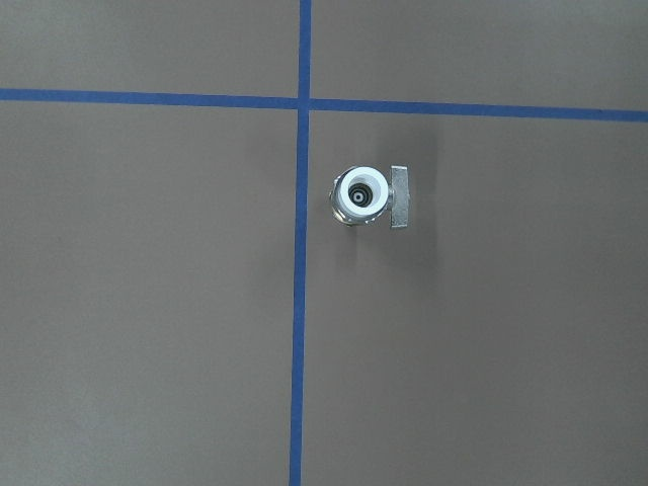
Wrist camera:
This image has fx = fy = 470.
Operator: Between the point at 585,365 and the point at 502,406, how far is it in millimeters? Number only.
Robot: 85
Operator: Let me know the depth of the point at 585,365. Use millimeters. Number only.
Robot: 425
Operator: Between the point at 606,444 and the point at 189,425, how far is it in millimeters? Number only.
Robot: 377
